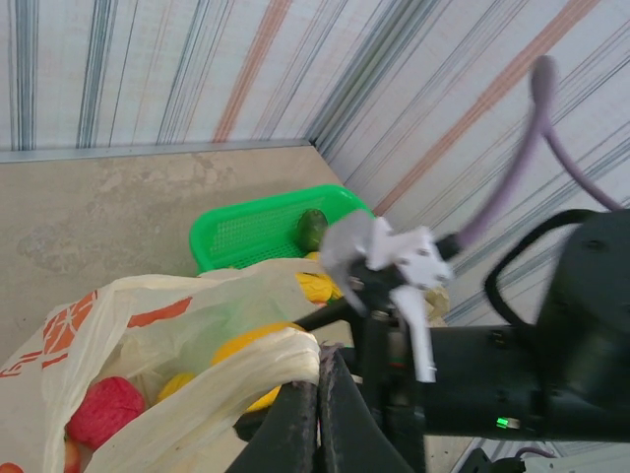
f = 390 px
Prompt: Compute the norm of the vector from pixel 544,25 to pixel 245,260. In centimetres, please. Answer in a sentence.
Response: The segment joining pixel 544,25 and pixel 245,260 has a length of 65 centimetres.

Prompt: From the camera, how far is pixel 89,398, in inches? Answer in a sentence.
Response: The z-distance from the camera to pixel 89,398 is 15 inches.

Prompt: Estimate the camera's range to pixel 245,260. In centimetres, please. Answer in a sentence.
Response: Pixel 245,260 appears at a camera distance of 64 centimetres.

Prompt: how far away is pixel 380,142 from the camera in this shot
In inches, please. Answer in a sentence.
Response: Pixel 380,142 sits 36 inches from the camera.

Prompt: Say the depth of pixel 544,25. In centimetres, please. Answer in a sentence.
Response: From where the picture was taken, pixel 544,25 is about 65 centimetres away.

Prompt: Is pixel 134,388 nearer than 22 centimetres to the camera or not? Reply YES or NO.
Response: NO

